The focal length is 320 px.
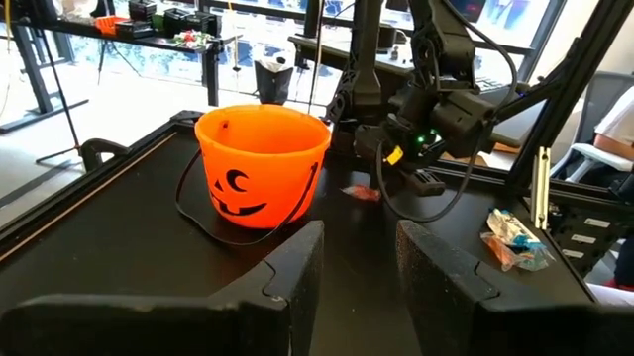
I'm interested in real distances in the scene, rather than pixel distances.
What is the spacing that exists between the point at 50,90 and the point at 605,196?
353.5cm

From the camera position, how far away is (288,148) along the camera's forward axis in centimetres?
51.2

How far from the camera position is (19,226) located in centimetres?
38.1

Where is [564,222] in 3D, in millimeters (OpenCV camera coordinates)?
(498, 83, 647)

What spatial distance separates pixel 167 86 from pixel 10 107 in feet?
4.193

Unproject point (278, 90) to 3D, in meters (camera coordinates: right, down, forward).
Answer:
(-0.402, -0.886, 3.125)

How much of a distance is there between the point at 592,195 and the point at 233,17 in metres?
3.445

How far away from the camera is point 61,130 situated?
2316 millimetres

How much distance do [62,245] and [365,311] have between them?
0.371 metres

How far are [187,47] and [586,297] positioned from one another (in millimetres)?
1908

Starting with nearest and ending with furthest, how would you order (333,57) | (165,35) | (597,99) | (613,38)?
1. (613,38)
2. (333,57)
3. (597,99)
4. (165,35)

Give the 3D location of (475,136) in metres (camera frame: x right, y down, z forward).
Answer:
(0.196, -0.056, 0.405)

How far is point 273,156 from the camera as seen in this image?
0.364m

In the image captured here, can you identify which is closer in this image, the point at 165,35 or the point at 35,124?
the point at 165,35

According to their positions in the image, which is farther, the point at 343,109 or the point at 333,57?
the point at 333,57

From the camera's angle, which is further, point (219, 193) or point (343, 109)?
point (343, 109)

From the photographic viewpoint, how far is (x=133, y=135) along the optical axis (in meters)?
2.374

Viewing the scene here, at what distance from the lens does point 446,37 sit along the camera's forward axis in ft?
1.316

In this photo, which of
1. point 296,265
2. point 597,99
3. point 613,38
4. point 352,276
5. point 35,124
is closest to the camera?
point 296,265

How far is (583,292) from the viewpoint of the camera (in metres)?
0.436

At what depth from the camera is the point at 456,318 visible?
0.204 ft

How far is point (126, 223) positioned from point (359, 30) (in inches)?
18.80

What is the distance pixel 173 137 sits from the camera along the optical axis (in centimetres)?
65.2
